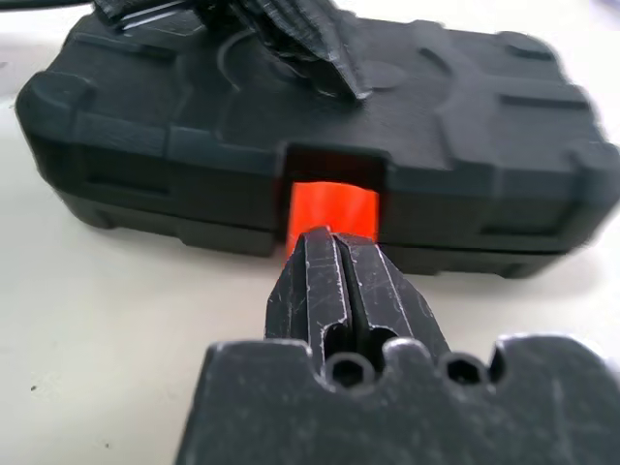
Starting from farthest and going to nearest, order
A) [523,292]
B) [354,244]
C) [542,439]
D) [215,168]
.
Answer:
1. [523,292]
2. [215,168]
3. [354,244]
4. [542,439]

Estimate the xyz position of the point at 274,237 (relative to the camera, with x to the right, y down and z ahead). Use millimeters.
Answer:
(-12, 3, 153)

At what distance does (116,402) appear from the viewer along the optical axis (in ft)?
0.435

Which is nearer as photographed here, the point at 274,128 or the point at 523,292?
the point at 274,128

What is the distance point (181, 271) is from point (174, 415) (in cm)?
5.7

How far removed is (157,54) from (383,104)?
0.095 m

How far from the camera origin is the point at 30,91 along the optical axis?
137mm

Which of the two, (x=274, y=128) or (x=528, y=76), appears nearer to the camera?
(x=274, y=128)

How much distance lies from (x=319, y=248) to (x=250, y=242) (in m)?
0.081

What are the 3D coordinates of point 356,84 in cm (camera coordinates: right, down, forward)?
(2.0, -5.7, 15.0)

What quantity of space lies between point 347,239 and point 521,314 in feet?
0.396

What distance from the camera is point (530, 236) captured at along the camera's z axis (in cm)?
14.6

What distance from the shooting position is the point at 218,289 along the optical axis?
160 millimetres

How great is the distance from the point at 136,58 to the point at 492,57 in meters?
0.163

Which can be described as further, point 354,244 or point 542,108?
point 542,108

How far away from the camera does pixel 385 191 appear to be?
13.3 cm

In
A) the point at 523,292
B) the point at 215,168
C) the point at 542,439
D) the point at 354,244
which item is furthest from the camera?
the point at 523,292

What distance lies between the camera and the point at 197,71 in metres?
0.154

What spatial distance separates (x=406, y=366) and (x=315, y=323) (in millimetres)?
17

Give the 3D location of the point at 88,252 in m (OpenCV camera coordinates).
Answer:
(-0.094, 0.009, 0.166)

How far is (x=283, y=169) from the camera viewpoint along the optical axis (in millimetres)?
131

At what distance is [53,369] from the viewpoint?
0.137 m

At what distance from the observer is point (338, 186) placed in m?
0.126
